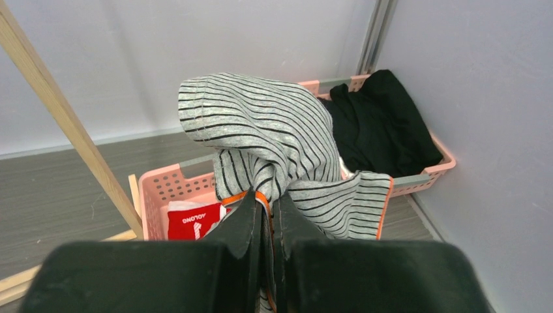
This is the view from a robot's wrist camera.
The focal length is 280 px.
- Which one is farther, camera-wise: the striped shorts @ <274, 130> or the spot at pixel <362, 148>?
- The spot at pixel <362, 148>
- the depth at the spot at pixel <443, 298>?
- 30 millimetres
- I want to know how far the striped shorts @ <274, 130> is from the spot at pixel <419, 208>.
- 511 millimetres
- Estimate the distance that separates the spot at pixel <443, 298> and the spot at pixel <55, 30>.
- 617 millimetres
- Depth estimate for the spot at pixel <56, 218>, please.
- 481 millimetres
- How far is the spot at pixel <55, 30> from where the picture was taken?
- 461 millimetres
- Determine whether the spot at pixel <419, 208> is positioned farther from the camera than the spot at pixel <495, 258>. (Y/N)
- Y
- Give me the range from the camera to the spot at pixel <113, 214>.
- 490 millimetres
